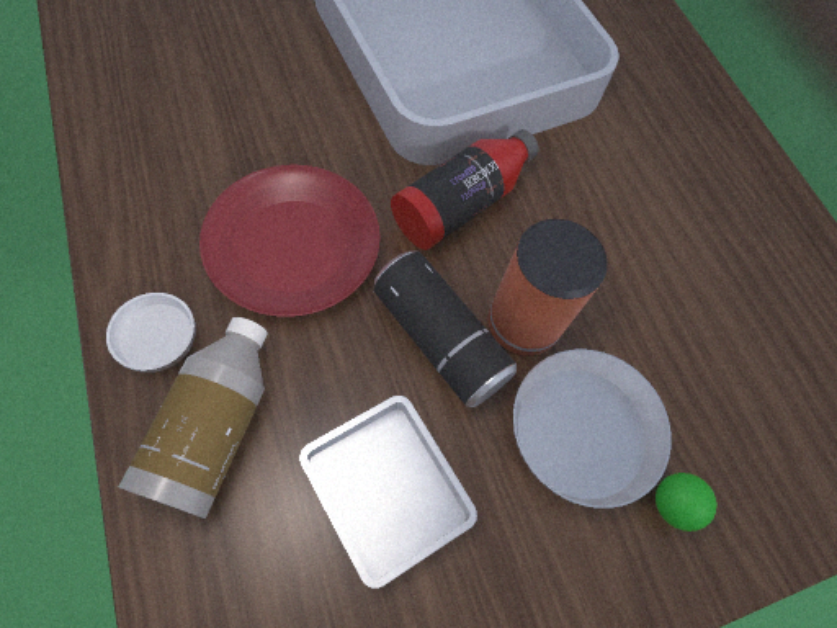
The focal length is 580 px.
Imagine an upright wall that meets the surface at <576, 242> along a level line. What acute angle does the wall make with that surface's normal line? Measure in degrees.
0
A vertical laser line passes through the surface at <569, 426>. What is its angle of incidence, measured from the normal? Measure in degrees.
0
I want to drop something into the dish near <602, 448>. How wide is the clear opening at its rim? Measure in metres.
0.123
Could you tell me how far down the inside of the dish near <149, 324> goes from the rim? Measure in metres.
0.012
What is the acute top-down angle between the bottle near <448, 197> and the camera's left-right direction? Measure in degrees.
41
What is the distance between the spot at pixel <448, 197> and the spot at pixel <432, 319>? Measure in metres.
0.117
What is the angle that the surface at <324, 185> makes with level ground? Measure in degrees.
27
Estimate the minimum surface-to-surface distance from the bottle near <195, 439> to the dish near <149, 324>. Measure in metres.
0.019
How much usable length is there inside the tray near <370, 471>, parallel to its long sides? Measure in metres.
0.103
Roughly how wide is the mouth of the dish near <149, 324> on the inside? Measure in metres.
0.064
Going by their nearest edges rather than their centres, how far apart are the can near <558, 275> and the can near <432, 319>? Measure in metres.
0.011
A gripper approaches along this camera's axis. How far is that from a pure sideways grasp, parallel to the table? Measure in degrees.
65
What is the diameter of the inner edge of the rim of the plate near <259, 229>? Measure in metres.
0.156
